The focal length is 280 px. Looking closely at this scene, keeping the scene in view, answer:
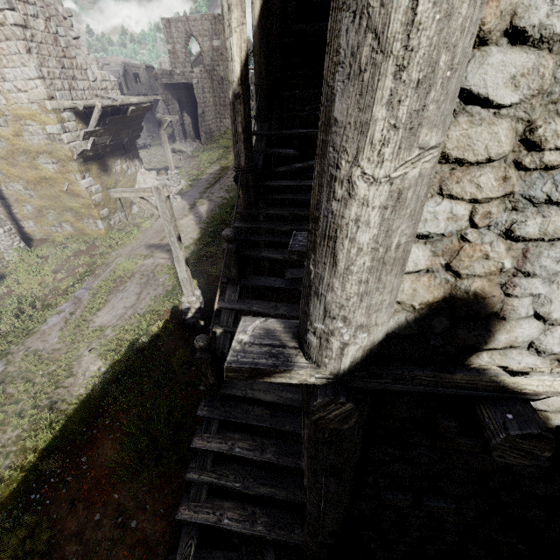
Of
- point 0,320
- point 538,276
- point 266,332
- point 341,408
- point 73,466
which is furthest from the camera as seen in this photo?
point 0,320

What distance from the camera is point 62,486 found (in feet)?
19.9

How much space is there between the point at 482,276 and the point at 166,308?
34.5ft

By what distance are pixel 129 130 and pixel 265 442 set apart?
1847 centimetres

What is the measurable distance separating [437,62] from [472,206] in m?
0.62

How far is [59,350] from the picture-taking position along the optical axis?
913 centimetres

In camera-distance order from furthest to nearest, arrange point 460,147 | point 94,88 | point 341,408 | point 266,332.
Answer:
1. point 94,88
2. point 266,332
3. point 341,408
4. point 460,147

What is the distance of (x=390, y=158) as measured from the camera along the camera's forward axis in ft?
3.56

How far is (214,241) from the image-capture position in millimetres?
14523

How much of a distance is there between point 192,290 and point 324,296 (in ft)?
27.0

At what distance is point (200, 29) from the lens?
94.9ft

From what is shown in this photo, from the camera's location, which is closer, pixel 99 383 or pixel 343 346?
pixel 343 346

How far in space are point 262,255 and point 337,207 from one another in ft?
16.7

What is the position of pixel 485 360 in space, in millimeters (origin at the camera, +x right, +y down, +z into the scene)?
(1226, 484, 1673)

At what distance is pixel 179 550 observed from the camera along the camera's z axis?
4.81 meters

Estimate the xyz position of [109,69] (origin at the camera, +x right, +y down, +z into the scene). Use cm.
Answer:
(-2004, -2478, 3297)

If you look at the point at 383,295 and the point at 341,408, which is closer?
the point at 383,295

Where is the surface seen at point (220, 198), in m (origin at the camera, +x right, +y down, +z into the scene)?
(-4.02, -5.48, 18.77)

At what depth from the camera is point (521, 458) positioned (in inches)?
62.4

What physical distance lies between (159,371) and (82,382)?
2.12m

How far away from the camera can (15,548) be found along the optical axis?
5.14m

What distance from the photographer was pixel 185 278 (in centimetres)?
879
